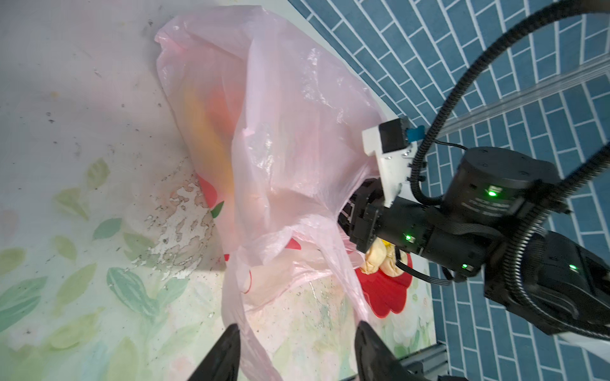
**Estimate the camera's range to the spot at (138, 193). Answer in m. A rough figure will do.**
0.24 meters

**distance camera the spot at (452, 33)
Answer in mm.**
546 millimeters

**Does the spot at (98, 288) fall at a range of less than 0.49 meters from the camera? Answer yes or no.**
yes

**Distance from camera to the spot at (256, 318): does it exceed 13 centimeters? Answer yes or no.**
yes

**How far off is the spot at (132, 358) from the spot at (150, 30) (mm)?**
359 millimeters

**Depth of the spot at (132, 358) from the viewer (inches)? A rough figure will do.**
8 inches

